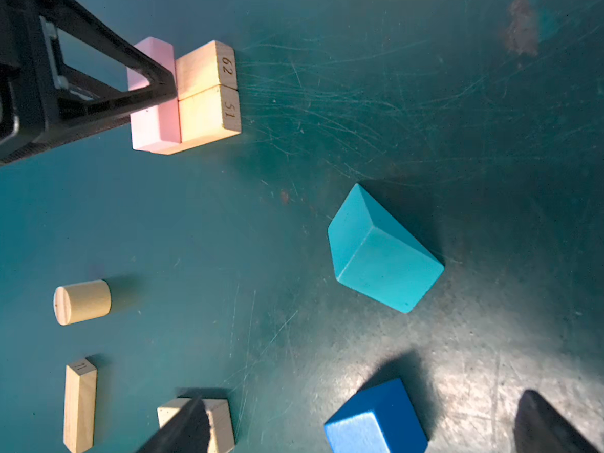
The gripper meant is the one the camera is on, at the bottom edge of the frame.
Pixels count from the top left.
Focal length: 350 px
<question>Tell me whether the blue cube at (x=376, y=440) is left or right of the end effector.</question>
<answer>Right.</answer>
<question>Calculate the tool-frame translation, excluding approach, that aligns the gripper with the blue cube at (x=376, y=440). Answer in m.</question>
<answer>0.011 m right and 0.051 m down.</answer>
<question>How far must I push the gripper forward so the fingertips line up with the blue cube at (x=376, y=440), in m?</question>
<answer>0.025 m.</answer>
